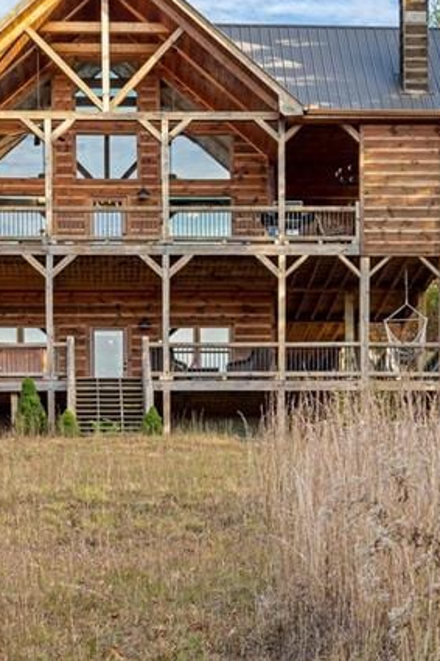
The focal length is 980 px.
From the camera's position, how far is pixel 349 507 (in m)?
7.27

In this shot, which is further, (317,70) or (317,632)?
(317,70)

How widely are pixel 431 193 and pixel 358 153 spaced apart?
2.42 m

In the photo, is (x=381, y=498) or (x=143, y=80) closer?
(x=381, y=498)

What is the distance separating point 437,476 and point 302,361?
683 inches

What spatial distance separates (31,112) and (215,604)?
15189 millimetres

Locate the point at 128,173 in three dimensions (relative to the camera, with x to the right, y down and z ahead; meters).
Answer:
(-2.24, -3.82, 23.64)

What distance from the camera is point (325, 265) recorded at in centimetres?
2286

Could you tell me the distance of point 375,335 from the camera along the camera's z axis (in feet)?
85.0

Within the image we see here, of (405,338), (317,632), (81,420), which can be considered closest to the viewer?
(317,632)

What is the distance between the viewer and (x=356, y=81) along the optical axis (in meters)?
22.0

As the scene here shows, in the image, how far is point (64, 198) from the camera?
23.4m

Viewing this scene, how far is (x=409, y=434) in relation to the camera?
27.8 ft

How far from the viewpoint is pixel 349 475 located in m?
8.19

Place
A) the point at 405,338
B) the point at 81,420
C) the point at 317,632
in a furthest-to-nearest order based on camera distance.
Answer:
1. the point at 405,338
2. the point at 81,420
3. the point at 317,632

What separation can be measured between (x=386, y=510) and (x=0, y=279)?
1761cm

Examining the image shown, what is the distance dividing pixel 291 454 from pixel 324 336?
1613 centimetres

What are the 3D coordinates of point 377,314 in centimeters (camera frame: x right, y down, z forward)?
(409, -42, 2581)

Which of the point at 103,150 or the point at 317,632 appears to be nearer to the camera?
the point at 317,632

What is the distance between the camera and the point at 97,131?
77.2 feet

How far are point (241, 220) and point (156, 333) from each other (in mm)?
3459

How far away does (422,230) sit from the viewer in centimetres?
2168

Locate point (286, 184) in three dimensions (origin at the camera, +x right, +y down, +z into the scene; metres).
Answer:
(1.77, -3.87, 25.82)
